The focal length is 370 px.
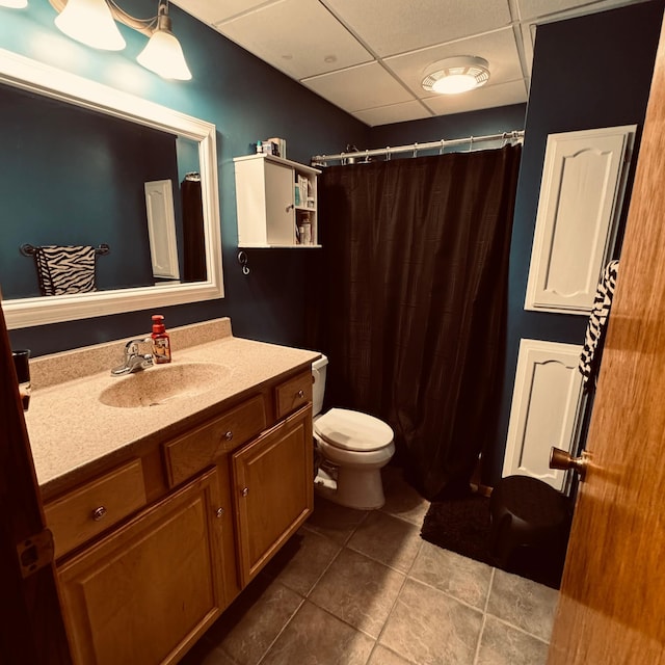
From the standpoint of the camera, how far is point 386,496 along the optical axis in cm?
209

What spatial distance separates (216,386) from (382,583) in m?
1.09

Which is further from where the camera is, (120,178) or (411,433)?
(411,433)

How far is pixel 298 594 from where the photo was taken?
1496 mm

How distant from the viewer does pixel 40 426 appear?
975 mm

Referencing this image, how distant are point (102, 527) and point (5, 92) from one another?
4.16 ft

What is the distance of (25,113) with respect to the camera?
1.15 meters

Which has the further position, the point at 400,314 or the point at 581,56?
the point at 400,314

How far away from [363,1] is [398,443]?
216 centimetres

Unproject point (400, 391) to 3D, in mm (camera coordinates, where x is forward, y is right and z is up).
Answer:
(2221, 406, -351)

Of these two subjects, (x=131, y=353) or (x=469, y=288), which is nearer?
(x=131, y=353)

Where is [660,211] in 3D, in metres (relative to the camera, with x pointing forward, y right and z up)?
(0.49, 0.43, 0.16)

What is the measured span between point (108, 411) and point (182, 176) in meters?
1.07

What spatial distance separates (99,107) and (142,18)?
0.40m

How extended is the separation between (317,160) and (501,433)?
1.89 m

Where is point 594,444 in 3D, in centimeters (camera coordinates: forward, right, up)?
(71, 50, -21)

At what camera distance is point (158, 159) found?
1.52 m

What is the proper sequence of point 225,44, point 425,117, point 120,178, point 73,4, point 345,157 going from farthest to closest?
point 425,117, point 345,157, point 225,44, point 120,178, point 73,4

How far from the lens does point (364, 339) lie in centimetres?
230

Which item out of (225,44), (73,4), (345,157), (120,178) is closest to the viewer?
(73,4)

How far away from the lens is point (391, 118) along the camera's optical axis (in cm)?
279

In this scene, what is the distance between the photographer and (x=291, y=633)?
135 cm

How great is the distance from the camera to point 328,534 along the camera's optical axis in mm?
1811
